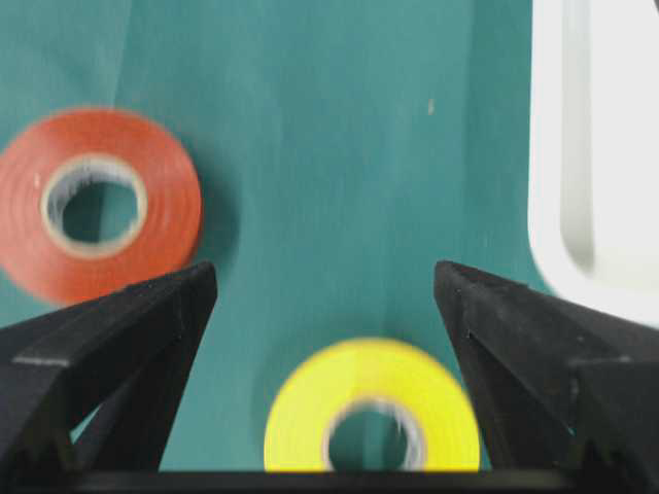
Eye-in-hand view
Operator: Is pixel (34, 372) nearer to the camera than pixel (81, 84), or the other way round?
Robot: pixel (34, 372)
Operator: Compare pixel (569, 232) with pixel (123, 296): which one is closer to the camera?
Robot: pixel (123, 296)
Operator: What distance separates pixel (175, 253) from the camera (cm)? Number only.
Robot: 23.4
